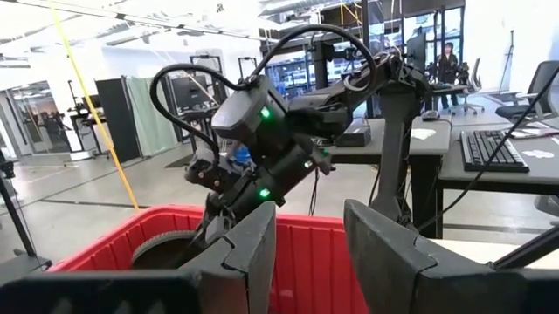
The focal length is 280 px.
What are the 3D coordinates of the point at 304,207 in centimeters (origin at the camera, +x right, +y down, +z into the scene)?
(23.0, 48.1, 286.7)

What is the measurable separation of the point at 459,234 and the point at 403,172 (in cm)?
207.7

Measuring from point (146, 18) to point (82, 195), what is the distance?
2.871m

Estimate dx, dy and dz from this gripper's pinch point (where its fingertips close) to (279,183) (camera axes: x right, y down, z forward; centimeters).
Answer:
(-1.3, 0.8, 21.6)

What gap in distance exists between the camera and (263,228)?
0.264ft

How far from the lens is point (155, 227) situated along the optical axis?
51.1 cm

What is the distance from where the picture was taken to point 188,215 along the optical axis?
1.646 ft

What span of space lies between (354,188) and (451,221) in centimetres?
104.6

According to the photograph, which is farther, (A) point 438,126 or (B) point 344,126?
(A) point 438,126

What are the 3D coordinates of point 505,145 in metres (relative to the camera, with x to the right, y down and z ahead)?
(0.785, -0.051, 0.981)

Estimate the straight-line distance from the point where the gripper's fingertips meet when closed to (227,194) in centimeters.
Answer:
23.0

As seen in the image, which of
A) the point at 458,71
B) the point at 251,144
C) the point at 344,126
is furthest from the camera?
the point at 458,71

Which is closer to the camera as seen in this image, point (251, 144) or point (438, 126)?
point (251, 144)

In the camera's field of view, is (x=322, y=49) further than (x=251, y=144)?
Yes

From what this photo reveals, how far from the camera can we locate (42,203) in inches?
154.90

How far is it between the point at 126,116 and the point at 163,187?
229.0cm

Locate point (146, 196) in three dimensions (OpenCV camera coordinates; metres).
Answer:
(-1.756, 0.480, 3.651)

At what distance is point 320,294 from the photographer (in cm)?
46.2

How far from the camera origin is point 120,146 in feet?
17.395

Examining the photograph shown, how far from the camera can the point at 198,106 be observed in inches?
172.72

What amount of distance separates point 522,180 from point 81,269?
40.97 inches

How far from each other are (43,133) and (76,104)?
870 millimetres

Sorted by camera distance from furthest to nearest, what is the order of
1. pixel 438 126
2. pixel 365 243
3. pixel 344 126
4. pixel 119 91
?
pixel 119 91 > pixel 438 126 > pixel 344 126 > pixel 365 243

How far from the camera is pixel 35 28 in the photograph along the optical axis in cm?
470.6

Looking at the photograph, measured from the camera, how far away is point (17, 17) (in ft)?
15.015

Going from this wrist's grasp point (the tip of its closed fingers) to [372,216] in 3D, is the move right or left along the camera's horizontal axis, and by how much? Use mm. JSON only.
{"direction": "right", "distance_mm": 19}

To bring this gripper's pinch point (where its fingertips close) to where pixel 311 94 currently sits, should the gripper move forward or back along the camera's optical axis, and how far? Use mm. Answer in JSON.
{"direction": "forward", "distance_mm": 264}
